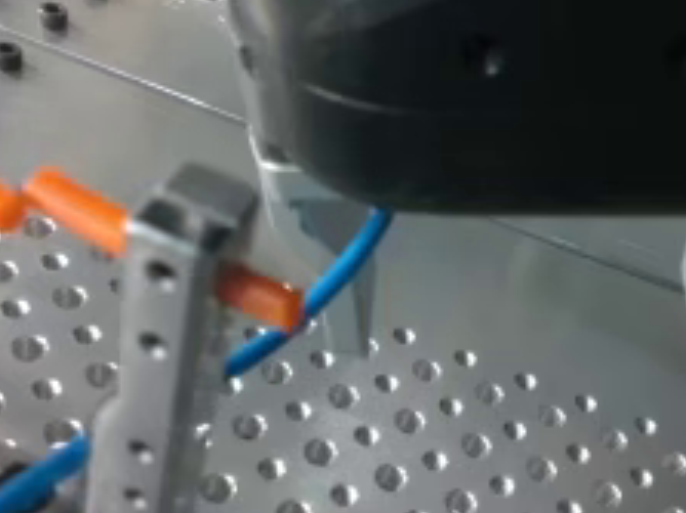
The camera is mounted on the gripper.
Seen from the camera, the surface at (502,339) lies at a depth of 294 mm.
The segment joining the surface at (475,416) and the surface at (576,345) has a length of 50 mm.
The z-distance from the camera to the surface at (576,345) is 298 mm.
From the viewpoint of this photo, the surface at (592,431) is 273 mm away.
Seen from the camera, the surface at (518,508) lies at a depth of 249 mm.
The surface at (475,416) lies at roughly 270 mm from the camera.
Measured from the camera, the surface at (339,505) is 242 mm away.
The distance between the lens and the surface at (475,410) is 272 mm.
